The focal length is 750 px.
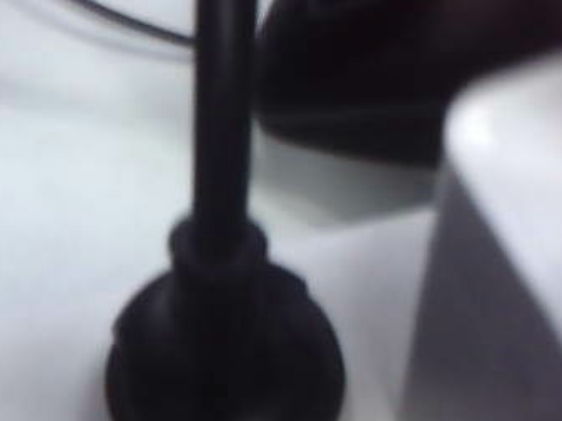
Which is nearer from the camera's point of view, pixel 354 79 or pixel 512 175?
pixel 512 175

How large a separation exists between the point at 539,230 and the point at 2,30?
18.2 cm

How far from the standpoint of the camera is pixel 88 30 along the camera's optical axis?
0.202 meters

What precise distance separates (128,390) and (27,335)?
1.00 inches

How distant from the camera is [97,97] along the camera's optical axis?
19.0 cm

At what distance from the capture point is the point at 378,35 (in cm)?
16.2

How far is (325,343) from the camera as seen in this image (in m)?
0.103

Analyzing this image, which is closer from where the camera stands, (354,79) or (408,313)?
(408,313)

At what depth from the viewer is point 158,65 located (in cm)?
19.5

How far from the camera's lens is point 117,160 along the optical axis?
17.8cm

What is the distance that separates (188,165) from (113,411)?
8.3cm

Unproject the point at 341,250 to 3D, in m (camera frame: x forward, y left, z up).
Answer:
(0.124, -0.010, -0.007)

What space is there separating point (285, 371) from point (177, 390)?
0.046 ft

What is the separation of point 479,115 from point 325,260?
0.065m

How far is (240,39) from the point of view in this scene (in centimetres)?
7.5

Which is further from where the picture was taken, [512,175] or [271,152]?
[271,152]

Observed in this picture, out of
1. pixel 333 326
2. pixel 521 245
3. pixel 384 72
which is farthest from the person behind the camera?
pixel 384 72

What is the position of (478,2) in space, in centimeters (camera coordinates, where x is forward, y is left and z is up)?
(15.5, -3.8, 4.0)

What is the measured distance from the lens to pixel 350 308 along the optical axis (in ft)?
0.387

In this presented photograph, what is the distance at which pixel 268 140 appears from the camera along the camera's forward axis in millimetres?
182

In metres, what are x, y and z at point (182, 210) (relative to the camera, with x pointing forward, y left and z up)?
(0.170, 0.022, 0.000)

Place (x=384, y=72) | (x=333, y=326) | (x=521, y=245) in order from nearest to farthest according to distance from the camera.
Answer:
(x=521, y=245), (x=333, y=326), (x=384, y=72)

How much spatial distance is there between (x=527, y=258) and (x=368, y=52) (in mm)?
114
